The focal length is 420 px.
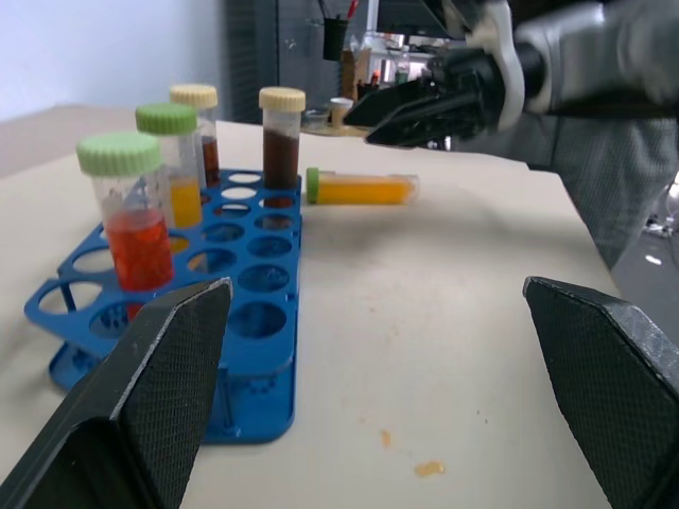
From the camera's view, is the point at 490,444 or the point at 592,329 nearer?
the point at 592,329

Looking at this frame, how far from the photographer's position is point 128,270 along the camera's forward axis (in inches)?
8.31

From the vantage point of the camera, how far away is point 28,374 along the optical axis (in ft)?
0.717

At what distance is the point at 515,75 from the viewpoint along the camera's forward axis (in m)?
0.300

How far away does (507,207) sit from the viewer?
45.9cm

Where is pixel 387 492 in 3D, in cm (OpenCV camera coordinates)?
(2.1, 10.1, 17.9)

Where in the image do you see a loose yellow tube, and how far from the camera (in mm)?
(361,190), 431 mm

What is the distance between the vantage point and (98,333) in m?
0.196

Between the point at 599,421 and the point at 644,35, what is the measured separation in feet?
1.196

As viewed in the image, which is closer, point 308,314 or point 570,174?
point 308,314

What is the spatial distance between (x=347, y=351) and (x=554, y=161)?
2.287 feet

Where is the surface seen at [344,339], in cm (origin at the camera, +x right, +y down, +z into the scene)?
(0.3, 5.2, 26.0)

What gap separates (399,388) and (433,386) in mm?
19

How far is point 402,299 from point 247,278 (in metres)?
0.115

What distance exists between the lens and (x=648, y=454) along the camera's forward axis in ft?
0.202

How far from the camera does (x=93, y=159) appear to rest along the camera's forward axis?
0.589 feet

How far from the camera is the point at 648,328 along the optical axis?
0.223 ft

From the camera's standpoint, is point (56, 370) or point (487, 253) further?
point (487, 253)
